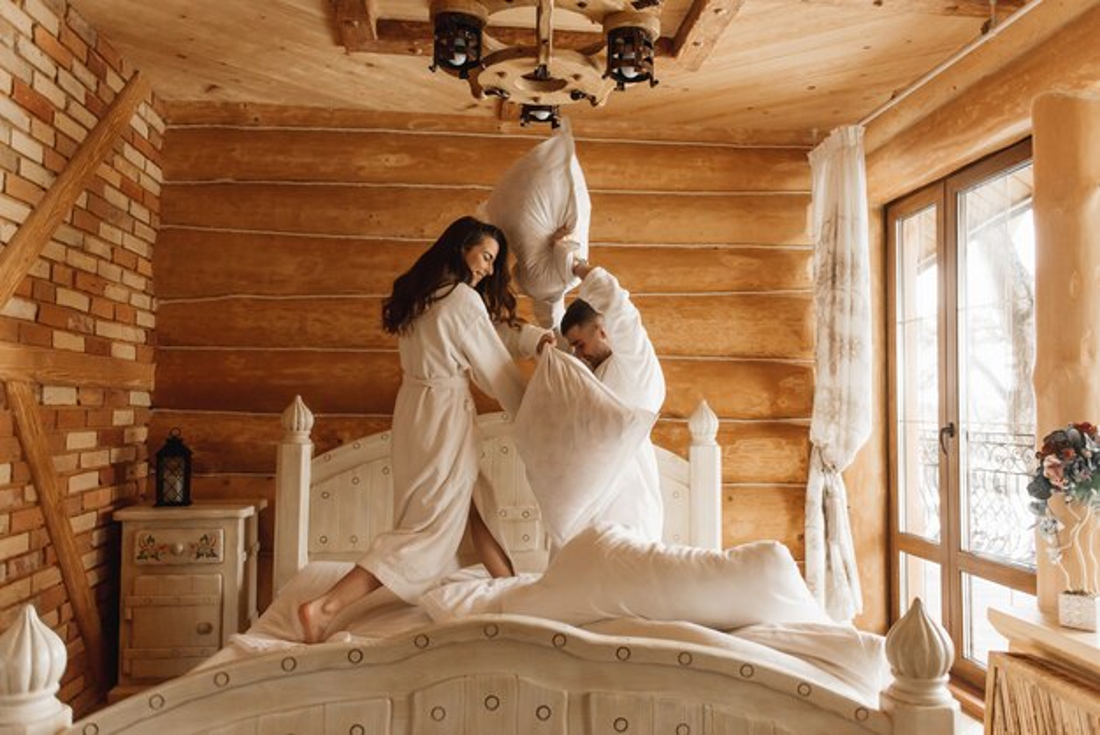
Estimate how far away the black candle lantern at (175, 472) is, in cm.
348.0
